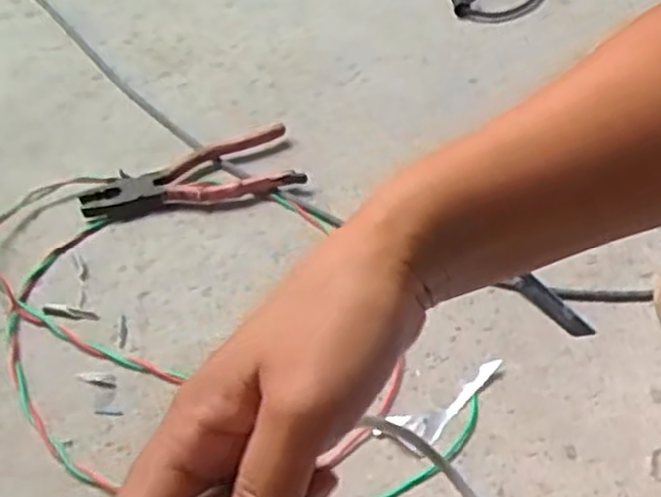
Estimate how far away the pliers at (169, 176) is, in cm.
71.2
